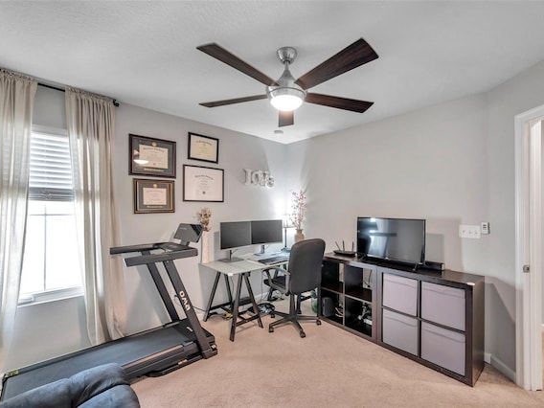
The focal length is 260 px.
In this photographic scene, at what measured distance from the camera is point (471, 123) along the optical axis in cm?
241

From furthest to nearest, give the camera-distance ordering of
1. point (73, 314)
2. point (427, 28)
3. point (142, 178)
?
point (142, 178) → point (73, 314) → point (427, 28)

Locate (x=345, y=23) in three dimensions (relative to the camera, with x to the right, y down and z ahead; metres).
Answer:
(0.43, -1.05, 1.48)

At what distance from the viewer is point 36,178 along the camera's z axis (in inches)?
91.7

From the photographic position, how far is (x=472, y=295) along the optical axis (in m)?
2.00

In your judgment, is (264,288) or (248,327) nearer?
(248,327)

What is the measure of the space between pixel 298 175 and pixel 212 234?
1.68 m

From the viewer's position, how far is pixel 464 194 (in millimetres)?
2462

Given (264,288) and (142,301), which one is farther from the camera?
(264,288)

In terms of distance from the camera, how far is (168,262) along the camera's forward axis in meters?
2.57

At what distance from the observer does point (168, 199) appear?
3.08 m

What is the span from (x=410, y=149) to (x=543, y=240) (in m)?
1.76

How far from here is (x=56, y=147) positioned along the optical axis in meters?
2.43

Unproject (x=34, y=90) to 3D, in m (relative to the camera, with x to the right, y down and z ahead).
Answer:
(-1.98, -0.95, 2.24)

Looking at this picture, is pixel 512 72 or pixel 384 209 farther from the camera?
pixel 384 209

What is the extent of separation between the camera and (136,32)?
63.9 inches

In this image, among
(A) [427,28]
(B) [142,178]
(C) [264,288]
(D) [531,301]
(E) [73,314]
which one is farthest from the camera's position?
(C) [264,288]

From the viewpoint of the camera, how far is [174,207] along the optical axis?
10.3 feet

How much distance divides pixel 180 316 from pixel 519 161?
3733 mm

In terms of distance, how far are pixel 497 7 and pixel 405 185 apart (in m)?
1.85

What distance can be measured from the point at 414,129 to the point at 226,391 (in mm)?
3150

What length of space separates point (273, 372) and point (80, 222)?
7.24 feet

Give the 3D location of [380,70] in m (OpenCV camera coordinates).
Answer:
(0.86, -1.05, 1.99)
